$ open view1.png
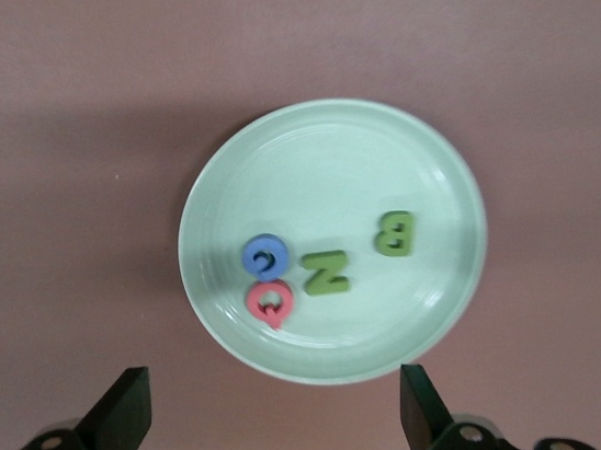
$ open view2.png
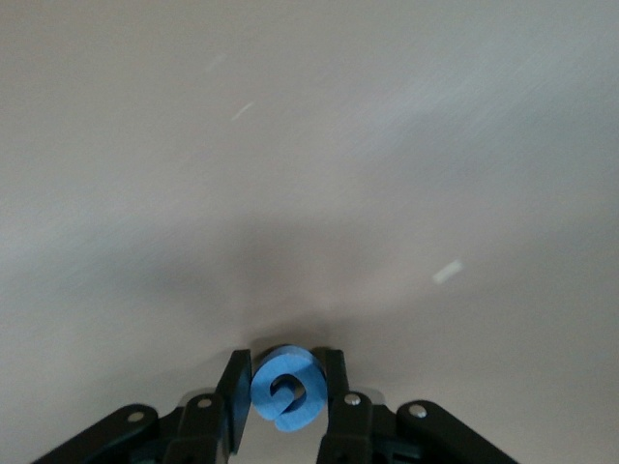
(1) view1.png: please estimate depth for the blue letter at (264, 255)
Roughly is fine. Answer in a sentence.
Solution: From where the picture was taken, the blue letter at (264, 255) is about 29 centimeters away.
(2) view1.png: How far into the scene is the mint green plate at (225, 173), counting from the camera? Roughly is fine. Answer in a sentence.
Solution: Relative to the camera, the mint green plate at (225, 173) sits at a depth of 26 centimeters.
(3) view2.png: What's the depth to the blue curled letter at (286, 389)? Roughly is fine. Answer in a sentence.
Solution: Relative to the camera, the blue curled letter at (286, 389) sits at a depth of 14 centimeters.
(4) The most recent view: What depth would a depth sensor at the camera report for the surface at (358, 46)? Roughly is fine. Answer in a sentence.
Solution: The surface at (358, 46) lies at roughly 15 centimeters from the camera.
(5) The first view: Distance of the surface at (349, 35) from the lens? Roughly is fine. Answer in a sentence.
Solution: The z-distance from the camera to the surface at (349, 35) is 25 centimeters.
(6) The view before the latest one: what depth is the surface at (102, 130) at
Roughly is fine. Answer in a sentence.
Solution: The image puts the surface at (102, 130) at a depth of 26 centimeters.
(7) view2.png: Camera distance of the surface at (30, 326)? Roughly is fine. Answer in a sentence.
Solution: The surface at (30, 326) is at a depth of 16 centimeters.
